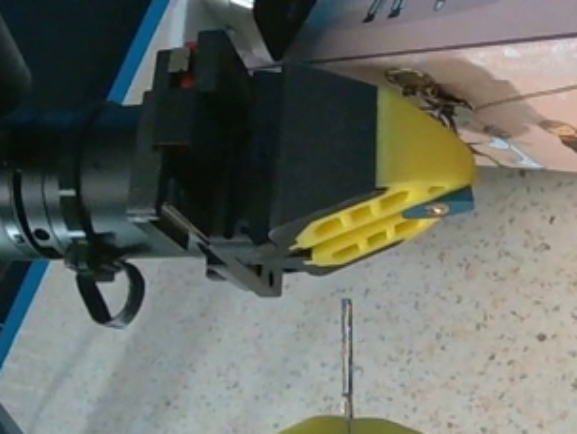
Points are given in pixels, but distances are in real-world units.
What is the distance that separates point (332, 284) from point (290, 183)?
0.17 metres

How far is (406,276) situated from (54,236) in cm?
16.1

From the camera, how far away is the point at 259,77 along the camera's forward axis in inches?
10.04

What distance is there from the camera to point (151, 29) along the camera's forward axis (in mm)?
836

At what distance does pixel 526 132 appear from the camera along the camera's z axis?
0.832ft

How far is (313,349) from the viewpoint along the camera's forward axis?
14.97 inches

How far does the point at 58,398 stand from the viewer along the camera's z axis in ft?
1.97

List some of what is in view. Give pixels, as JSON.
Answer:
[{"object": "thin metal key", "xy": [349, 374]}]

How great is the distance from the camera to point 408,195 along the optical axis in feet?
0.78

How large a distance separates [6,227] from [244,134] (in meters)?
0.09

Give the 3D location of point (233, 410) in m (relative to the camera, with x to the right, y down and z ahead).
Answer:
(-0.029, 0.105, 0.416)

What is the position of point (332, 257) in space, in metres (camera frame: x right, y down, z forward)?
(0.016, 0.014, 0.266)

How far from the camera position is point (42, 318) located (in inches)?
27.27

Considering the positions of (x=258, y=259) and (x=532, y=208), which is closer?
(x=258, y=259)

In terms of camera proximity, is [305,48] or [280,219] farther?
[305,48]

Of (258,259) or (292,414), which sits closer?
(258,259)

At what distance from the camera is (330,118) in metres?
0.24
